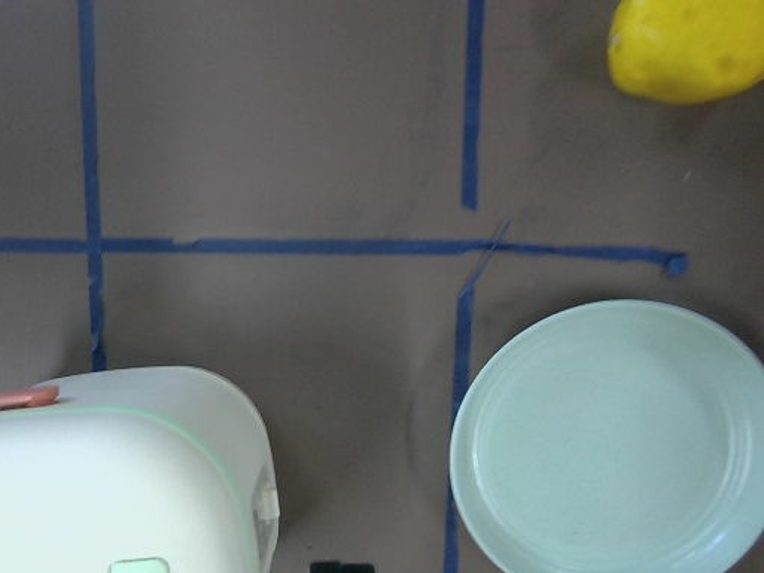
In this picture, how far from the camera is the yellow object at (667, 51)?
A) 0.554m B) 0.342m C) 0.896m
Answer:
B
